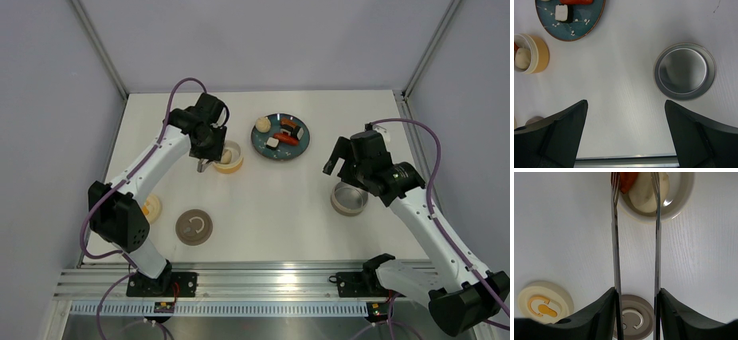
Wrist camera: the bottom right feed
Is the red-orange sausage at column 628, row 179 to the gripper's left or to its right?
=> left
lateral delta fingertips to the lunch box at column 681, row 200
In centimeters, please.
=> right 5.7 centimeters
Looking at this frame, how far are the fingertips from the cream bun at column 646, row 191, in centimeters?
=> 13.6 centimeters
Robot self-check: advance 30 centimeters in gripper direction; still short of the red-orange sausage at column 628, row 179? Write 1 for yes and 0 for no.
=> 0
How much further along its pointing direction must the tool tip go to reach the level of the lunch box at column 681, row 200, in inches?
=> 5.3 inches
